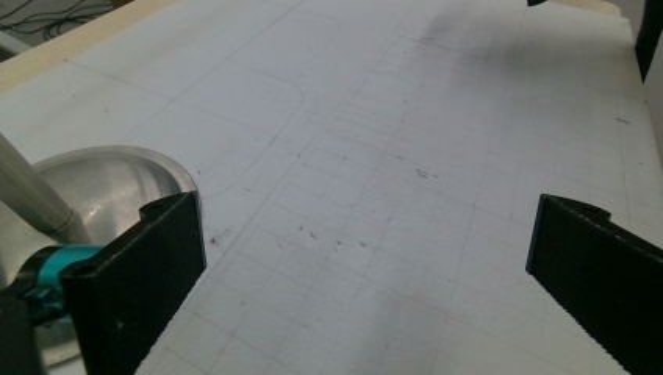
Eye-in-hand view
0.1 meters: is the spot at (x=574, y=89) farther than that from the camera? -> Yep
